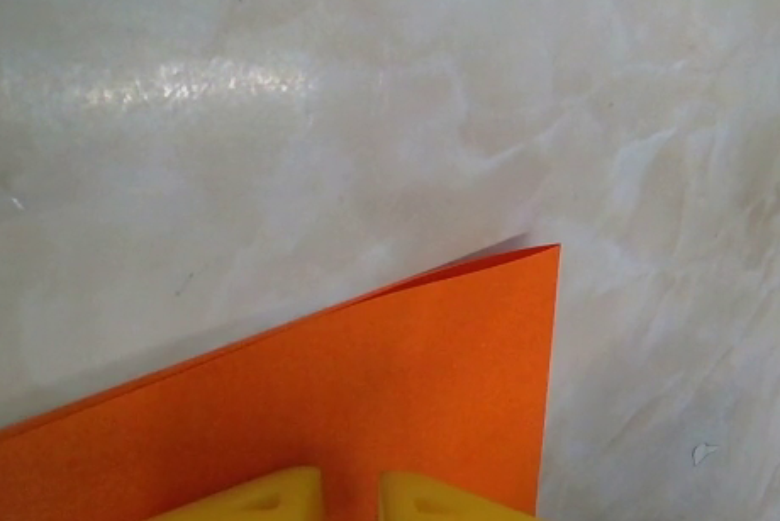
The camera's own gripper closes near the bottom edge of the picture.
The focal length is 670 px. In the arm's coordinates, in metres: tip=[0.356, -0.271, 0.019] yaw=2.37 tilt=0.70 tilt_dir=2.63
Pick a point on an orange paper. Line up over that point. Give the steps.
Orange paper: at (423, 375)
Spot straight below the gripper: (340, 497)
Gap right in the picture ≈ 0.014 m
Gap up in the picture ≈ 0.015 m
Picture right, in the arm's axes = (cos(yaw), sin(yaw)) = (cos(2.37), sin(2.37)) = (-0.717, 0.697)
Picture up, in the arm's axes = (-sin(yaw), cos(yaw)) = (-0.697, -0.717)
Move = gap right · picture right + gap up · picture up = 0.014 · (-0.717, 0.697) + 0.015 · (-0.697, -0.717) = (-0.020, -0.001) m
Target = tip + move = (0.356, -0.271) + (-0.020, -0.001) = (0.336, -0.272) m
Distance to move = √((-0.020)² + (-0.001)²) = 0.02002 m
Lined up to begin with (within 0.02 m)? 0.02002 ≥ 0.02, so no
